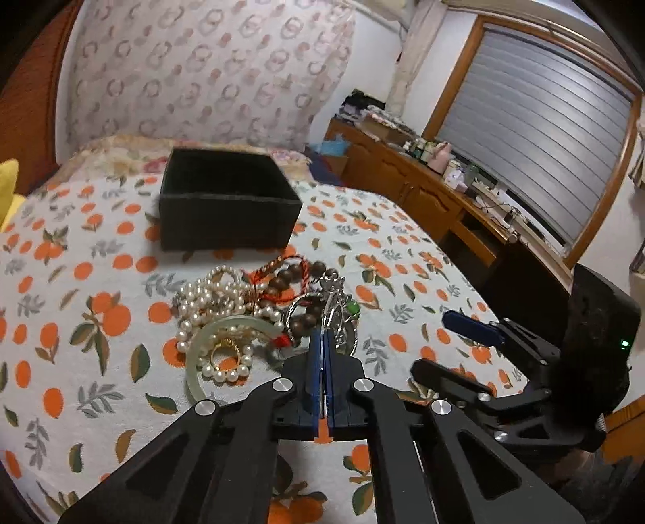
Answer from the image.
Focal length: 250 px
The point at (x=529, y=258) is it farther from camera than the point at (x=361, y=374)?

yes

Say the depth of the point at (x=491, y=233). Round it.

~47 in

For the point at (x=198, y=140) and the point at (x=281, y=389), which is farther from the camera?

the point at (x=198, y=140)

what depth is the point at (x=477, y=383) at
Round it.

~4 in

What's the depth to the point at (x=126, y=273)? Round it.

~6 in

Measure the point at (x=198, y=140) to the point at (x=281, y=389), straight line. Round it.

~85 in

